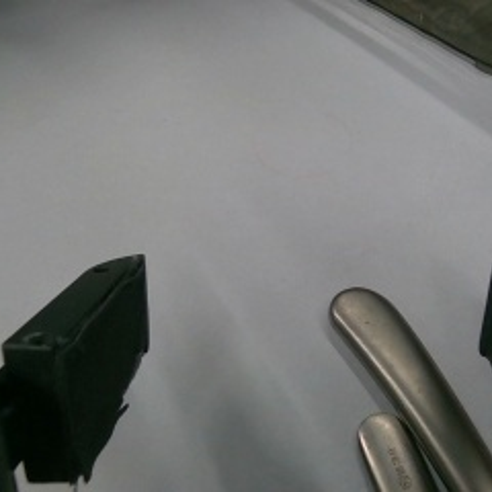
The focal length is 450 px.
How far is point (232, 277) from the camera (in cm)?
14.0
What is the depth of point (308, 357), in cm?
12.3
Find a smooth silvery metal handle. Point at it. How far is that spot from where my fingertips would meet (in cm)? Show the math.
Where the fingertips would meet: at (305, 271), depth ≈ 11.2 cm
Smooth silvery metal handle: at (367, 322), depth ≈ 12.5 cm
Ahead = object depth − fingertip depth = 12.5 − 11.2 = 1.3 cm
Right of the fingertips ≈ 1.9 cm
Down from the fingertips ≈ 1.5 cm
Total distance = √(ahead² + right² + down²) = √(1.3² + 1.9² + 1.5²) = 2.7 cm
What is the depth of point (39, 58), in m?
0.22
